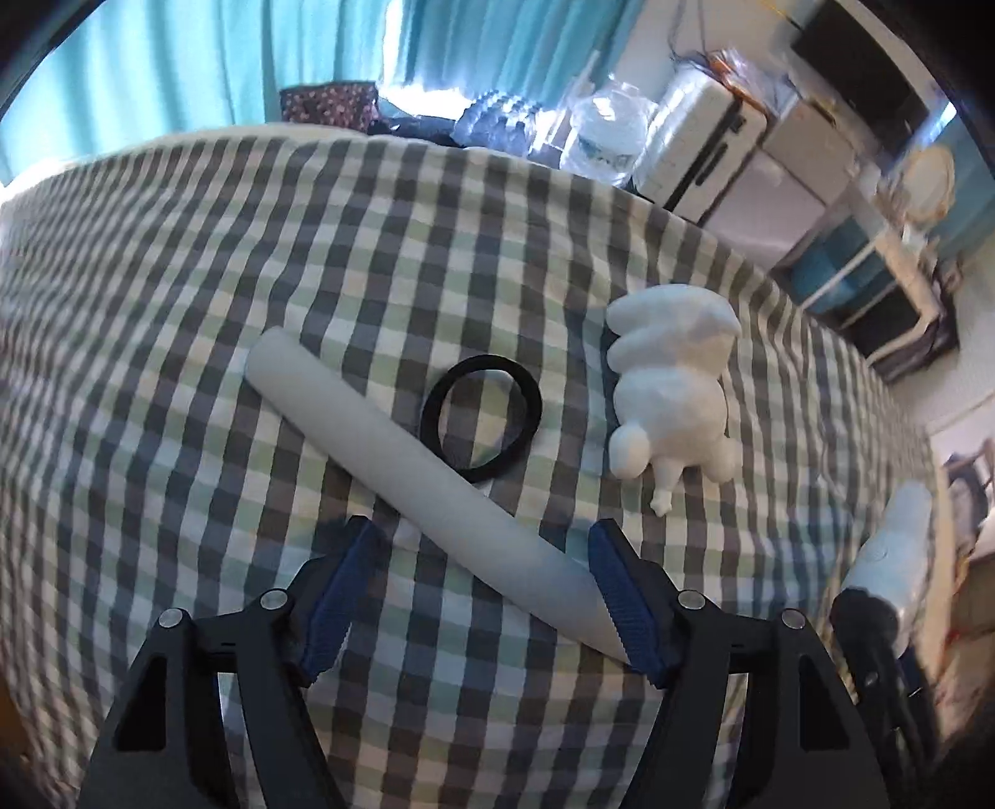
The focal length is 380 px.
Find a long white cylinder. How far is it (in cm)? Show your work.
Pixel: (398, 460)
Endpoints: (419, 531), (461, 477)
Apparent span = sqrt((461 - 419)^2 + (531 - 477)^2) = 68 px
True span ≈ 2.0 cm
Depth = focal length * true span / apparent span = 380 * 2.0 / 68 = 11.2 cm
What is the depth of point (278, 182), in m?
0.131
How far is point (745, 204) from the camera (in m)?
0.960
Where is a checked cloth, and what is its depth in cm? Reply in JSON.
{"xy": [186, 311], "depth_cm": 11.5}
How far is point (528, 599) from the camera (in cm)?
10.5
